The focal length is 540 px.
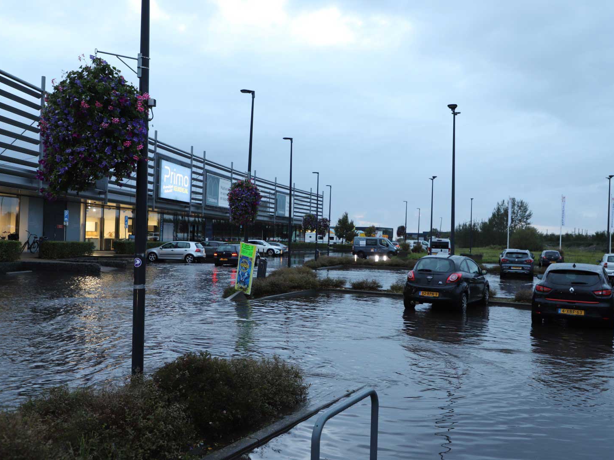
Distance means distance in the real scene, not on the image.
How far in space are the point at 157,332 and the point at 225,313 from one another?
110 inches

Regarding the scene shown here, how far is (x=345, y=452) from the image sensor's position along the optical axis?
4786 mm

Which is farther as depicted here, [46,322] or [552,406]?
[46,322]

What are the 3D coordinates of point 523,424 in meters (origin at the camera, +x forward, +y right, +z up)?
(5.51, 2.21, -1.99)

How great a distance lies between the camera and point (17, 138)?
100 ft

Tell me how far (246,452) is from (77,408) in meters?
1.45

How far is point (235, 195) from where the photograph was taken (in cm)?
2543

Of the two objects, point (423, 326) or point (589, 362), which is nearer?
point (589, 362)

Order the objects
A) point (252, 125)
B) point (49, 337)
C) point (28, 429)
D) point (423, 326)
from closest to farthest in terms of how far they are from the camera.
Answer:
point (28, 429), point (49, 337), point (423, 326), point (252, 125)

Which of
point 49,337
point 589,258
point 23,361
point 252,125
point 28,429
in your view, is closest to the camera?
point 28,429

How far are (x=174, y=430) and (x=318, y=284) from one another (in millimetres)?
14960

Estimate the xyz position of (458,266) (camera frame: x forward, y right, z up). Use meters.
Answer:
(14.41, 4.04, -0.98)

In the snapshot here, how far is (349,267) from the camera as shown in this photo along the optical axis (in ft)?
116

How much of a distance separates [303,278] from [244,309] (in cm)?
536

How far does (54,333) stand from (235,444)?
6.62 metres

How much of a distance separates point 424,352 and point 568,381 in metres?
2.33

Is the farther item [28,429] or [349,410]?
[349,410]

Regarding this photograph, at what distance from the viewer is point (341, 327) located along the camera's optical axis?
11392 mm

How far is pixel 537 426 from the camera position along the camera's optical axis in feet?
17.9

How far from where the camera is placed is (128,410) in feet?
14.7

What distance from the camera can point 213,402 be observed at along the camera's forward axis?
5.05 m

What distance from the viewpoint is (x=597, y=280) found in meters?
11.9

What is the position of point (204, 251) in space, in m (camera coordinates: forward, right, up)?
(38.59, -7.20, -1.49)
